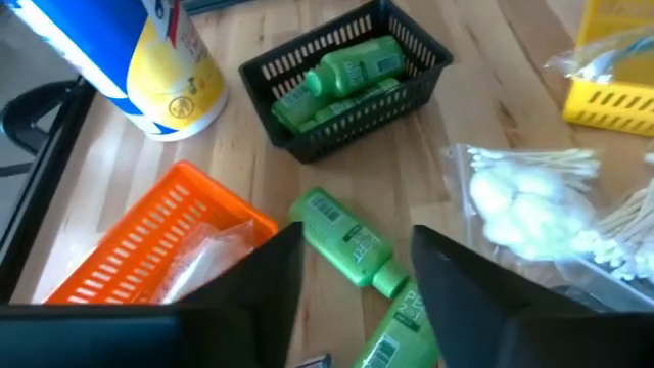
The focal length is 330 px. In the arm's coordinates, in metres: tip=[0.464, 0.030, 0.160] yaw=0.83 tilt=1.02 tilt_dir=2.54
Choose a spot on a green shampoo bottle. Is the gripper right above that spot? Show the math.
Green shampoo bottle: at (401, 347)
Going straight down, the gripper lands at: (389, 330)
Offset right in the image ≈ 0.006 m
Offset up in the image ≈ -0.009 m
Image right, in the arm's axes = (cos(yaw), sin(yaw)) = (cos(0.83), sin(0.83)) = (0.675, 0.738)
Image up, in the arm's axes = (-sin(yaw), cos(yaw)) = (-0.738, 0.675)
Move = offset right * image right + offset up * image up = 0.006 * (0.675, 0.738) + (-0.009) * (-0.738, 0.675) = (0.011, -0.002) m
Goal = tip + move = (0.464, 0.030) + (0.011, -0.002) = (0.475, 0.028) m
Distance to move = sqrt(0.011^2 + (-0.002)^2) = 0.011 m
Lined up (within 0.02 m)? 0.011 < 0.02, so yes
